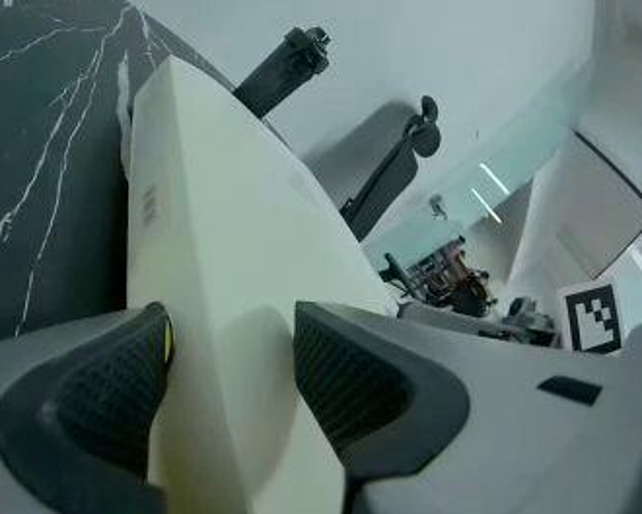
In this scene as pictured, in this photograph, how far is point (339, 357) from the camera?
0.287 feet

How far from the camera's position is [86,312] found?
11.4cm

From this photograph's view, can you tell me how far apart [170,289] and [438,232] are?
2132 millimetres

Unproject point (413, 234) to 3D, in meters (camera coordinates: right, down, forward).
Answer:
(0.569, -0.122, 1.884)

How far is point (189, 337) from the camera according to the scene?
94mm

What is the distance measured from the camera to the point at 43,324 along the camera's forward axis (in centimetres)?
9.2

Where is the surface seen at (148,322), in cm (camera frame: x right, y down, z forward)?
(-4.8, 2.2, 7.9)

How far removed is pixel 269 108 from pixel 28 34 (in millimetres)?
395

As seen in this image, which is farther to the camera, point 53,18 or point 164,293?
point 53,18

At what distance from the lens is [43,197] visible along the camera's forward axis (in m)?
0.11

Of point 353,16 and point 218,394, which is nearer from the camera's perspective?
point 218,394

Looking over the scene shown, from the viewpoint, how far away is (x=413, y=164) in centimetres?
128.5

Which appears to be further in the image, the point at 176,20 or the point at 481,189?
the point at 481,189

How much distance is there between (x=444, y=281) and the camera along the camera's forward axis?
4.54 metres

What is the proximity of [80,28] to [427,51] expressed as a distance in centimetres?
116.4

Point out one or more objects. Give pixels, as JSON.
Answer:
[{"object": "panel", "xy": [211, 201]}]

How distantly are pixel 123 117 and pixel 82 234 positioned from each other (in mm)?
136

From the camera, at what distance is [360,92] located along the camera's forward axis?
99.9 centimetres
